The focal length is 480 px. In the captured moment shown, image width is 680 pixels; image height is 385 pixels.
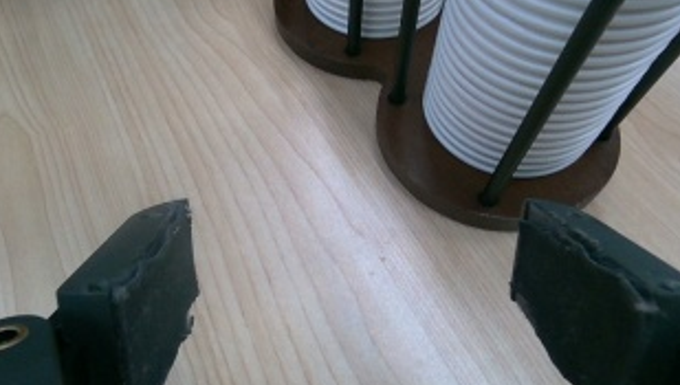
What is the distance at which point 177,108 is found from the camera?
23.9cm

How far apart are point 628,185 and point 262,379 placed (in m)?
0.176

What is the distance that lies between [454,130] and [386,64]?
59 millimetres

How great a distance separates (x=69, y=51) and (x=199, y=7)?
0.077 m

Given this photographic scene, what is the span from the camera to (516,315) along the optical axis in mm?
185

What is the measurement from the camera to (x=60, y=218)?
206mm

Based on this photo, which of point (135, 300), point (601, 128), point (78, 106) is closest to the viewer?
point (135, 300)

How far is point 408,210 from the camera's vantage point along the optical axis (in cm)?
20.9

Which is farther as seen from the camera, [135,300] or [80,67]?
[80,67]

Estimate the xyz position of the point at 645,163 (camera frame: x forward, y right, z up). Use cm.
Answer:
(22.3, 13.8, 1.3)

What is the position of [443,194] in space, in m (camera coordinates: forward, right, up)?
(0.201, 0.043, -0.001)

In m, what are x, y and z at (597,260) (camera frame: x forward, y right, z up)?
(0.077, 0.040, -0.011)

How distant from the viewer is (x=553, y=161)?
7.69 inches

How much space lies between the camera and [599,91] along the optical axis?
16.4cm

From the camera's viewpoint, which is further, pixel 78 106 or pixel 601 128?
pixel 78 106

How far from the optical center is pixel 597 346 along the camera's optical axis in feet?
0.250

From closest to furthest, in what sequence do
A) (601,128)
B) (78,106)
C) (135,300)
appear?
1. (135,300)
2. (601,128)
3. (78,106)

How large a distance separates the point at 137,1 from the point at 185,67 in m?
0.069

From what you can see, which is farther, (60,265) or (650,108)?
(650,108)

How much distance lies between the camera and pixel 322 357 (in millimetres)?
176

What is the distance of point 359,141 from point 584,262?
157 mm

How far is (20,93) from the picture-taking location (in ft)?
0.804

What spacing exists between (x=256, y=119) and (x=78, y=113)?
0.092 m
